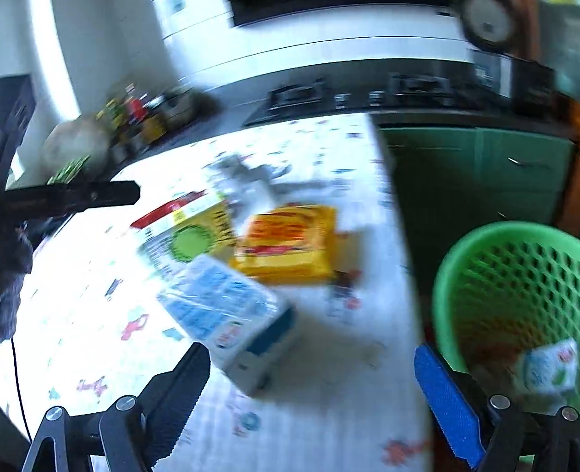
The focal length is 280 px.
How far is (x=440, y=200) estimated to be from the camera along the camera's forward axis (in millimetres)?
801

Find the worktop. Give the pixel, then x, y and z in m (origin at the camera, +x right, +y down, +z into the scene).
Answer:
[311, 439], at (0.011, 0.121, 0.137)

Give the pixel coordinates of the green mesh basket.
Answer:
(458, 269)

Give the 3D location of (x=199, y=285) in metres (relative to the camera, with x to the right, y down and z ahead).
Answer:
(-0.071, 0.037, 0.210)

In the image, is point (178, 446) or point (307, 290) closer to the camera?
point (178, 446)

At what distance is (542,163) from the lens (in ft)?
2.005

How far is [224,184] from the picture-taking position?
0.330 metres

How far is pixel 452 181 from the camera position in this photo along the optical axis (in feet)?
2.457

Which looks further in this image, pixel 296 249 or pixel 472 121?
pixel 472 121

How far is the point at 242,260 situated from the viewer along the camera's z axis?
0.821ft

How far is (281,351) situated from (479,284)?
256 millimetres

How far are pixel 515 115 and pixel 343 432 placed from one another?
945mm

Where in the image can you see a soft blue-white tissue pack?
(231, 319)

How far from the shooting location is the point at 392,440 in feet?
0.409

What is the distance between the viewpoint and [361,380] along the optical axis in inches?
6.36

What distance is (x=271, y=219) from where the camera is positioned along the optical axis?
0.258 meters

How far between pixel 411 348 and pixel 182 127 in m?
1.249

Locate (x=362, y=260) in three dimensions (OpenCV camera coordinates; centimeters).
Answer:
(6.6, 2.1, 24.9)

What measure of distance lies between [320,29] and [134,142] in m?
0.881

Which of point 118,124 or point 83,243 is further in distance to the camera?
point 118,124
